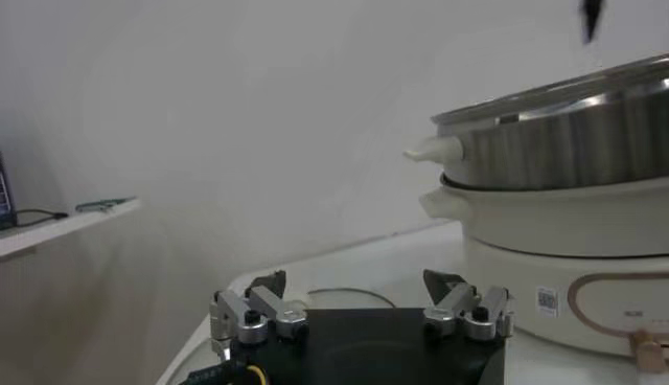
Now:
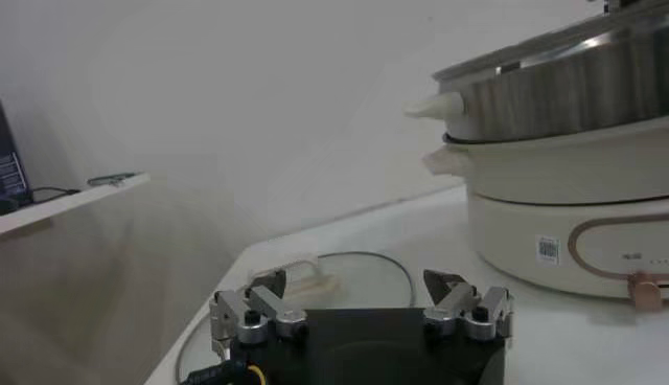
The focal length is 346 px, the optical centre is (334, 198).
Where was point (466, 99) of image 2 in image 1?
[465, 146]
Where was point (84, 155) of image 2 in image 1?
[74, 177]
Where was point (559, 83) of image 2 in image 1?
[558, 137]
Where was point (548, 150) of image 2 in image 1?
[547, 201]
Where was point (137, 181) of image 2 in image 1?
[127, 207]
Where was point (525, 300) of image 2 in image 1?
[523, 350]
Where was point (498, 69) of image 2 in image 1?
[497, 120]
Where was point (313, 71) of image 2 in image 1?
[311, 104]
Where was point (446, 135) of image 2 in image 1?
[444, 176]
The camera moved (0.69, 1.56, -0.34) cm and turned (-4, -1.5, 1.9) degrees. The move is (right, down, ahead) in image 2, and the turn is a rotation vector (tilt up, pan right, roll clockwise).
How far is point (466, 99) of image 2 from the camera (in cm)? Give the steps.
Match in image 1: (465, 146)
Lens distortion: small
Without the rotation = (465, 146) rotated by (4, 1.5, -1.9) degrees = (475, 116)
Shift in y = 116 - 99 = 17 px
Pixels from centre = 116 - 198 = -82 px
Depth = (focal length × move down - pixels from centre × move ahead) / shift = (346 × 1.56 - (-82) × (-0.34)) / 17 = (539.76 - 27.88) / 17 = 511.88 / 17 = 30.1 cm
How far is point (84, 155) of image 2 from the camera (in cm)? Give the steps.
Match in image 1: (74, 177)
Lens distortion: small
Without the rotation = (74, 177) rotated by (4, 1.5, -1.9) degrees = (86, 162)
Shift in y = 162 - 155 = 7 px, too small to triangulate
Estimated depth ≈ 73.5 cm
